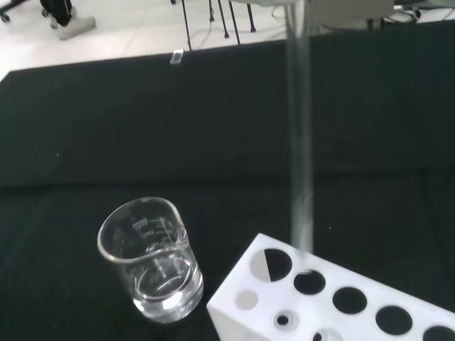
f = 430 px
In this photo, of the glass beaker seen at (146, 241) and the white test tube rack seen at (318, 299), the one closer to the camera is the white test tube rack.
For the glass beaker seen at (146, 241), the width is 2.4 inches.
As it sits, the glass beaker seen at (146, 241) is 3.8 inches tall.
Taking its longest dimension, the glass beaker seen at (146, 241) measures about 4.5 inches.
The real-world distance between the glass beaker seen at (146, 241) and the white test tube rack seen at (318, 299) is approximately 7.0 inches.
